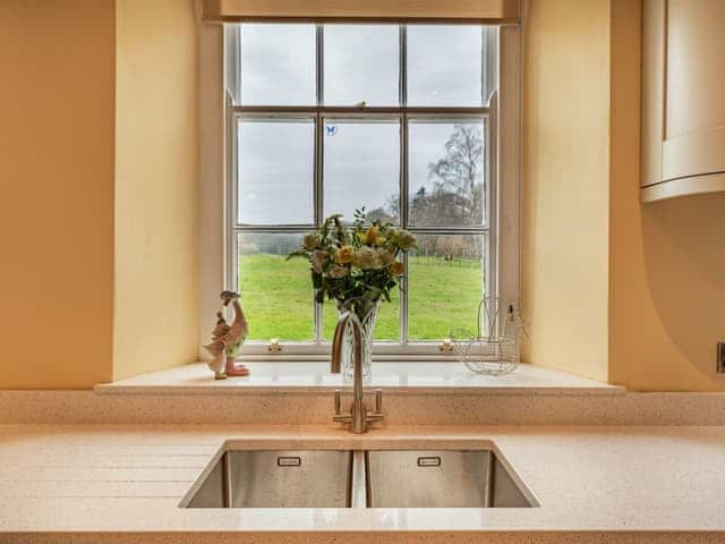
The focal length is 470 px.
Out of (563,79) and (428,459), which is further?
(563,79)

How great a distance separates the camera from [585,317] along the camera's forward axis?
54.1 inches

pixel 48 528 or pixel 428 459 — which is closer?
pixel 48 528

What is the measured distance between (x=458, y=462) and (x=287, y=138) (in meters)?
1.21

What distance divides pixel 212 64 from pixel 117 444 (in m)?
1.25

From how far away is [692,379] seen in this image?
1.30m

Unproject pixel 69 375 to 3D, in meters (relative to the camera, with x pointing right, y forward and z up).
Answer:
(-0.82, 1.30, -0.29)

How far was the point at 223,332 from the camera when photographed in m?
1.41

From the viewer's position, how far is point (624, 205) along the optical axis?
129cm

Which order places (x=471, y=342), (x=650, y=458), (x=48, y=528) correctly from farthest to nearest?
(x=471, y=342) > (x=650, y=458) > (x=48, y=528)

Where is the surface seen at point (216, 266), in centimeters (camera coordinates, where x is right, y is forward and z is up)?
(-51, 164, 2)

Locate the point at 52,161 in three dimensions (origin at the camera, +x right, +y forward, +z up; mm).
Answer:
(-853, 1286, 304)

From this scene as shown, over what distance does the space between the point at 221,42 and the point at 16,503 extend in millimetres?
1453

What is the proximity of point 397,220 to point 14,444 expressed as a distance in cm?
127

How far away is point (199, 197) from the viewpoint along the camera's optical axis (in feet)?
5.37

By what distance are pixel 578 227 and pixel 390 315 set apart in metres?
0.68

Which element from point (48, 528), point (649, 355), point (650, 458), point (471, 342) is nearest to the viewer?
point (48, 528)

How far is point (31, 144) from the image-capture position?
1.28 m

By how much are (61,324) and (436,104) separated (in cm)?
139

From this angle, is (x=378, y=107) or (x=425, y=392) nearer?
(x=425, y=392)

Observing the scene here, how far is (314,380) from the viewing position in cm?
139

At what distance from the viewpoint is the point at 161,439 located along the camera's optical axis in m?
1.19

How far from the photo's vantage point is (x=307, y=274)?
1.69 m
